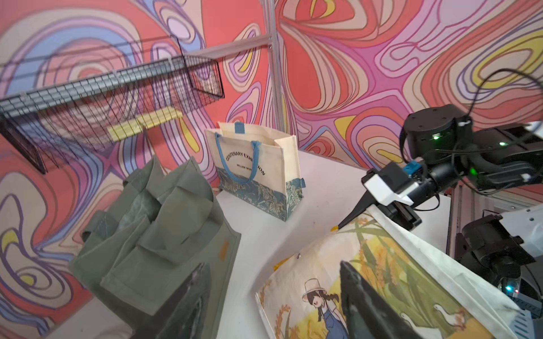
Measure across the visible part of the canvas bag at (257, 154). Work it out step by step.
True size: about 28.0 cm
Endpoints: (237, 196), (271, 128)
Size in the image = sqrt((271 - 237)^2 + (196 - 128)^2) = 76 px
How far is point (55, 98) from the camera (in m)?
0.372
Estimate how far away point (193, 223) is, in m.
0.390
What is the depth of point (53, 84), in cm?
39.5
